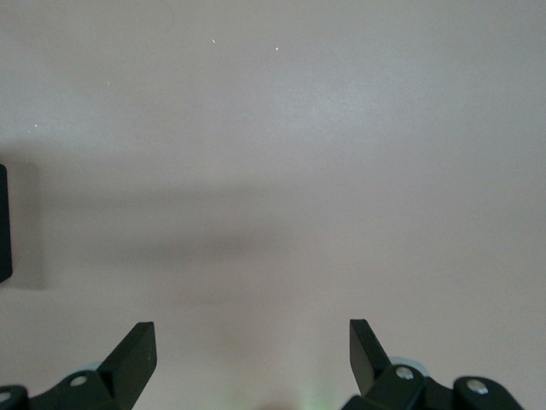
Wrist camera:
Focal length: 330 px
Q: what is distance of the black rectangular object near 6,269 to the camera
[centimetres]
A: 62.4 centimetres.
